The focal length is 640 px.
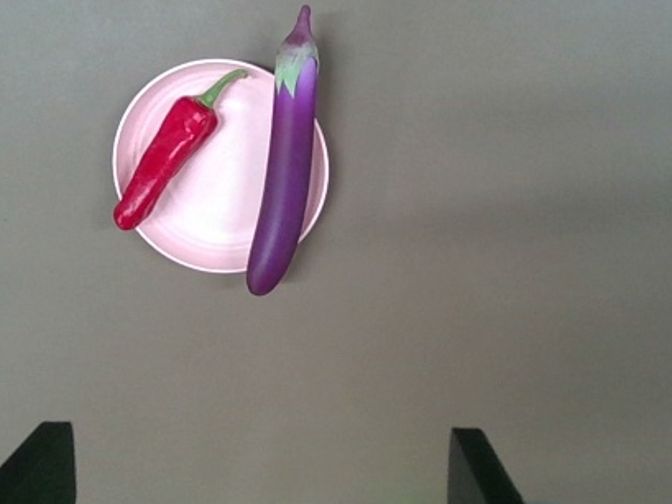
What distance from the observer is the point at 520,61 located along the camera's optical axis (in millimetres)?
573

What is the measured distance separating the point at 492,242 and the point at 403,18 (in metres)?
0.226

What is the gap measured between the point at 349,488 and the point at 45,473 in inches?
24.21

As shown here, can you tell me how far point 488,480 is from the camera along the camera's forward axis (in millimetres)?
128

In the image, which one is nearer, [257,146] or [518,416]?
[257,146]

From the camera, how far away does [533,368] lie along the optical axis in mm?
664

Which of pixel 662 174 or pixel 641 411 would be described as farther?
pixel 641 411

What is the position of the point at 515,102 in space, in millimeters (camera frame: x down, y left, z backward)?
(-137, -163, -584)

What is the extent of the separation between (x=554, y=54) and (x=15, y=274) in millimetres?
561

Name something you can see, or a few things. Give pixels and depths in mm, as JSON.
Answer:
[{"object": "purple eggplant", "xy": [283, 176], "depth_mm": 532}, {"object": "pale pink plate", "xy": [214, 192], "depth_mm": 601}, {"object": "red chili", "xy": [168, 156], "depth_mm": 557}]

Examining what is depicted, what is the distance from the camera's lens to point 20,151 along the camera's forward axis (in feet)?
1.943

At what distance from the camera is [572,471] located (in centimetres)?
70.1

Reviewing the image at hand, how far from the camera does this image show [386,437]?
68.7 cm

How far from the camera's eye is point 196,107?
0.548 m

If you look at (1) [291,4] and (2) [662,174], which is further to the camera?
(2) [662,174]

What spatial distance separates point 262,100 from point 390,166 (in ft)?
0.440

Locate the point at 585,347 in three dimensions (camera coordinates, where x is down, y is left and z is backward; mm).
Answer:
(95, -251, -657)

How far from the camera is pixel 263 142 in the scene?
1.926 ft
